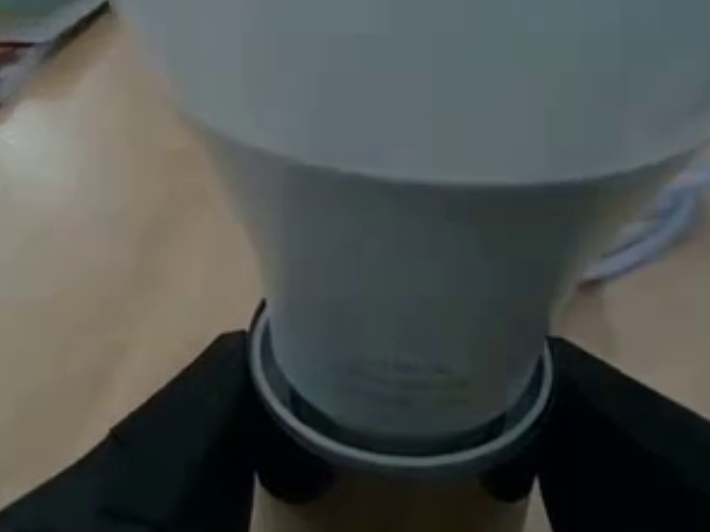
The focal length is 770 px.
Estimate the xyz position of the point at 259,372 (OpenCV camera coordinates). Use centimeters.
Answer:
(-1.2, 1.3, 9.2)

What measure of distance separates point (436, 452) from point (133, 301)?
156mm

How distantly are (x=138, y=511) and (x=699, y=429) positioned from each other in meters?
0.054

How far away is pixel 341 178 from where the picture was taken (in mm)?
58

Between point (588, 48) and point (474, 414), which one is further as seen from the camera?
point (474, 414)

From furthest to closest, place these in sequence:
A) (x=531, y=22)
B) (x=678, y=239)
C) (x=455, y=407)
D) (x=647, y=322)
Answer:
(x=678, y=239), (x=647, y=322), (x=455, y=407), (x=531, y=22)

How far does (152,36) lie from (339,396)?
0.041 metres

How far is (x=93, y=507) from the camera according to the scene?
61 mm

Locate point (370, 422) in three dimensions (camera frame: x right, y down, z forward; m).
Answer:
(0.002, 0.017, 0.083)

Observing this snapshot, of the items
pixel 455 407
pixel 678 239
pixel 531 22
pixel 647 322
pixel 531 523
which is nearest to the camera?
pixel 531 22

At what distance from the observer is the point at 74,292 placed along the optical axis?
0.225 meters

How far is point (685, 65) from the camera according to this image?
0.055 m

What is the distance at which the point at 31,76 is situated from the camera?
1.113ft

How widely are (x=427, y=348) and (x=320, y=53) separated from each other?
0.032 m

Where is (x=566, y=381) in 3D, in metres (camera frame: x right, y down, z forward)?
(0.025, 0.014, 0.092)

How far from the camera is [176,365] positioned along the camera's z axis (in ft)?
0.667

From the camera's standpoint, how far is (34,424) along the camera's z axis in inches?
7.26

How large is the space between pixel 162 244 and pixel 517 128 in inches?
8.05

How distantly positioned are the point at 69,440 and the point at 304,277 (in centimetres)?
13.4

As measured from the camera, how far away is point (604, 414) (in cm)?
8.2

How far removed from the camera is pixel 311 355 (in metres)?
0.080

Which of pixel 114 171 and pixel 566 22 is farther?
pixel 114 171
